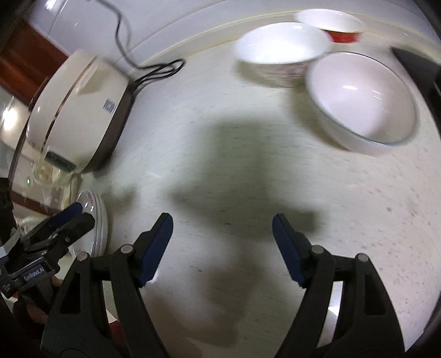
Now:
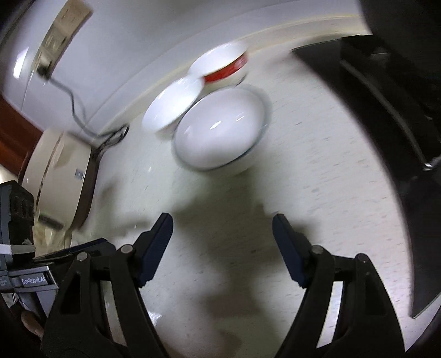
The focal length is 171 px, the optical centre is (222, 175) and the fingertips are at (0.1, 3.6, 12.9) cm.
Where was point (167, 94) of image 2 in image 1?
[276, 28]
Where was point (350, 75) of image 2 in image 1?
out of view
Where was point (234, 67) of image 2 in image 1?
[352, 37]
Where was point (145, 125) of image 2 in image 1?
[240, 52]
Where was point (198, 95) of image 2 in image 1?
[330, 46]
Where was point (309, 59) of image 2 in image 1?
[408, 64]
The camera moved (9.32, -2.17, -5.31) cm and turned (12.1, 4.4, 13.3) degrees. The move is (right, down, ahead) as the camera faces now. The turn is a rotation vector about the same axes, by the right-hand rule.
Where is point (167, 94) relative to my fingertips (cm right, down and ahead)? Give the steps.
Same point in image 1: (276, 28)
Lens distortion: too large to triangulate
Estimated depth ≈ 23.4 cm
Right of the camera ≈ -8.4 cm
Down from the camera ≈ -12.6 cm
From the fingertips = (right, down, depth) - fingertips = (-8.4, -12.6, 23.4) - (0.1, 3.6, 12.9) = (-8.5, -16.2, 10.5) cm
Between the fingers? no
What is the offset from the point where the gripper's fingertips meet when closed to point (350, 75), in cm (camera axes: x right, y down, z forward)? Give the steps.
Same point in image 1: out of view, so can't triangulate
Estimated depth ≈ 14.9 cm
Right of the camera ≈ 17.1 cm
Down from the camera ≈ -13.4 cm
From the fingertips = (right, down, depth) - fingertips = (17.1, -13.4, 14.9) - (0.1, 3.6, 12.9) = (17.0, -17.0, 2.0) cm
Between the fingers? no
